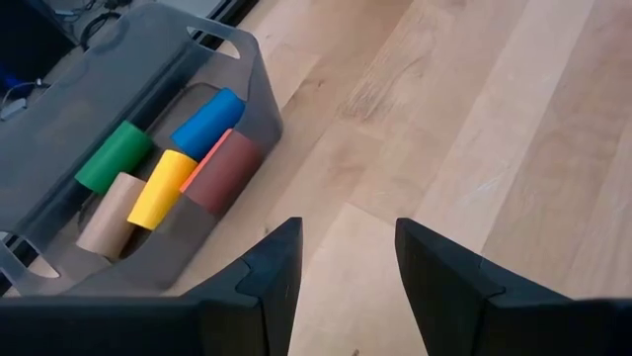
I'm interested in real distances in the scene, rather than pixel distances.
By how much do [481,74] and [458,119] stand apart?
0.155 ft

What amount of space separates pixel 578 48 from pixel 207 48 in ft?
1.058

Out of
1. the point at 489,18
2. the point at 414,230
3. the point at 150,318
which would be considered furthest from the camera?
the point at 489,18

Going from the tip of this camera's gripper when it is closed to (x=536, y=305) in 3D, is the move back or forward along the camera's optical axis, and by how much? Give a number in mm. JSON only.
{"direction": "back", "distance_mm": 60}

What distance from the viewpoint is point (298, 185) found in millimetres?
249

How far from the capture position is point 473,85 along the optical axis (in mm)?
254

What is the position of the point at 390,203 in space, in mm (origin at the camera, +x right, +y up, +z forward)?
(51, -16, 228)

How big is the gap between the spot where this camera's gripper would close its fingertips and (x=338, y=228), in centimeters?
12.0

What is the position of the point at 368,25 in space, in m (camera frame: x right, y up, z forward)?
(0.048, 0.149, 0.305)

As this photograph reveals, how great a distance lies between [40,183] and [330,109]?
0.243 metres

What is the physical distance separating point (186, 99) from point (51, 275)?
7.39 inches

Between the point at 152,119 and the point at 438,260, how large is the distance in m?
0.306

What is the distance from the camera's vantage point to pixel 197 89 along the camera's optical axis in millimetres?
314

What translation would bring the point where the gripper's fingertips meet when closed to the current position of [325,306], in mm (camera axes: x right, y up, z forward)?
(-6, -62, 99)

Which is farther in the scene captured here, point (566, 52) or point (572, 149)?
point (566, 52)

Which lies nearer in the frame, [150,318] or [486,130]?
[150,318]

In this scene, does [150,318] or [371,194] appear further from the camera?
[371,194]

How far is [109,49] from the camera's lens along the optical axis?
0.820 feet

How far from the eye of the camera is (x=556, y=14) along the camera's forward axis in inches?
10.49

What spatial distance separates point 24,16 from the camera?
1.797m

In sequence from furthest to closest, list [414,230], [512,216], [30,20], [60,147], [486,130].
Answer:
[30,20] → [60,147] → [486,130] → [512,216] → [414,230]

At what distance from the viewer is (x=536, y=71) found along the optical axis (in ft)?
0.814

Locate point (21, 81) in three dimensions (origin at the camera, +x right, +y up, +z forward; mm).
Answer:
(-1776, 595, 1894)

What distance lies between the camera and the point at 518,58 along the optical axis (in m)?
0.256

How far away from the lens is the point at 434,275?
0.077 meters

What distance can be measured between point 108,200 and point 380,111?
0.726 feet

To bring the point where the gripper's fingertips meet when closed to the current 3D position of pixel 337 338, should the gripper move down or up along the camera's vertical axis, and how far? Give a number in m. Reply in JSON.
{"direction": "down", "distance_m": 0.079}
